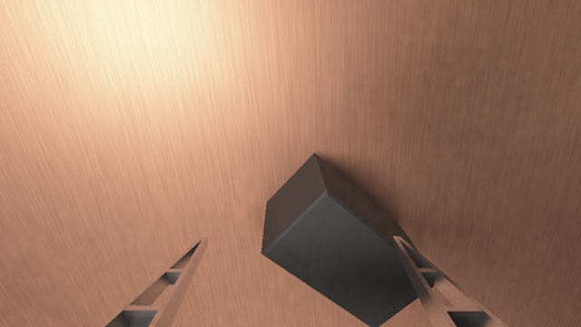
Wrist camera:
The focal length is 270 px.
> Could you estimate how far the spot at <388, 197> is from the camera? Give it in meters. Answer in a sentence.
The z-distance from the camera to the spot at <388, 197> is 0.205 m.
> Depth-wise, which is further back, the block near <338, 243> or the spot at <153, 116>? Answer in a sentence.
Looking at the block near <338, 243> and the spot at <153, 116>, the one further back is the spot at <153, 116>.
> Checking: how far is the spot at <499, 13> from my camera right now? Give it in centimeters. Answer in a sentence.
Along the camera's viewing axis, the spot at <499, 13> is 16.2 cm out.
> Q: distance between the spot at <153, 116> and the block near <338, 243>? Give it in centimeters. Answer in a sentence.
A straight line from the spot at <153, 116> to the block near <338, 243> would be 14.0 cm long.
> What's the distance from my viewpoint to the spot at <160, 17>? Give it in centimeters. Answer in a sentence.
The camera is separated from the spot at <160, 17> by 15.8 cm.
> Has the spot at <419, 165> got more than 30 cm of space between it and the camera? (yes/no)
No
